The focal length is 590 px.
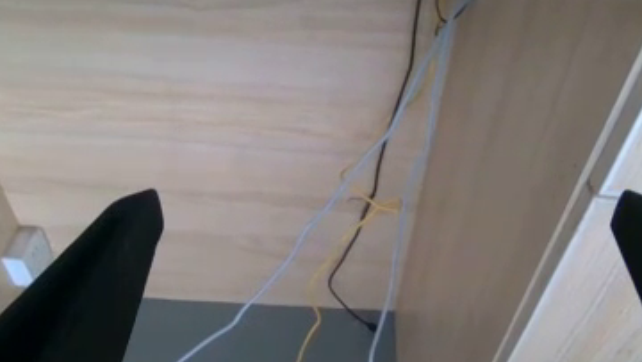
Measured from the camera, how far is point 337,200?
1035mm

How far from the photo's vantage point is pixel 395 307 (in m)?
1.199

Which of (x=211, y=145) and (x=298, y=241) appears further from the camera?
(x=298, y=241)

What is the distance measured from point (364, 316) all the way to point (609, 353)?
775 mm

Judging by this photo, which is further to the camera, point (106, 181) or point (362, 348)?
point (362, 348)

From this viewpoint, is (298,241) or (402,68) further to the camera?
(298,241)

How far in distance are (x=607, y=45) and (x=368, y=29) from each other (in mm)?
483

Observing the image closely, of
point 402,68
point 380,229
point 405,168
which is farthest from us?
point 380,229

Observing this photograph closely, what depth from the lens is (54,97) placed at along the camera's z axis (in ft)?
3.081

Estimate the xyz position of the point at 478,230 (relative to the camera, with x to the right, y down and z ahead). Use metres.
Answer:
(0.170, 0.055, 0.631)

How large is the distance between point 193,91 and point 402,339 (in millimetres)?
574

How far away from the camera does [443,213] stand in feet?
2.675

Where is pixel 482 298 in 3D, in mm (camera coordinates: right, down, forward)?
(165, 121, 593)

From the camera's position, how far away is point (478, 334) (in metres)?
0.597

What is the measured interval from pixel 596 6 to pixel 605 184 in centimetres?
12.1

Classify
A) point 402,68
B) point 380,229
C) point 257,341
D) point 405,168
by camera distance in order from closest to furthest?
point 402,68 → point 405,168 → point 380,229 → point 257,341

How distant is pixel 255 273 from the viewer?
118.1 cm

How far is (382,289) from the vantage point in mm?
1177

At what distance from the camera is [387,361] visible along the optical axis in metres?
1.141

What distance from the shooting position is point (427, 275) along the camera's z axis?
2.910 feet

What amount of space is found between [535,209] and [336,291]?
762mm

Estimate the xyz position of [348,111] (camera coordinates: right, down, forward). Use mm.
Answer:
(44, -102, 914)

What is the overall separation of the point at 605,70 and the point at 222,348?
965 millimetres
